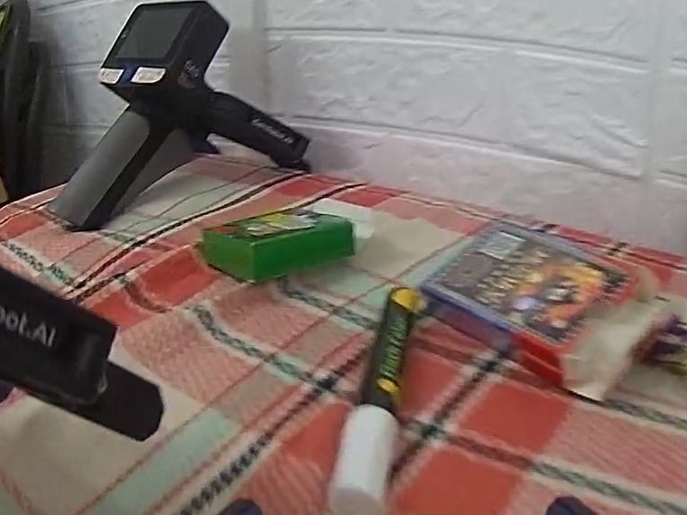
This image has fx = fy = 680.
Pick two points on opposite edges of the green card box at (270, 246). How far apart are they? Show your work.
Actual size ≈ 8.2 cm
Edges: (204, 260), (354, 229)
Size in pixels = √((354 - 204)² + (260 - 229)²) = 153 px
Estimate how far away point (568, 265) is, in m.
0.29
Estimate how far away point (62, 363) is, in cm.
13.8
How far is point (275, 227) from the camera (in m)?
0.34
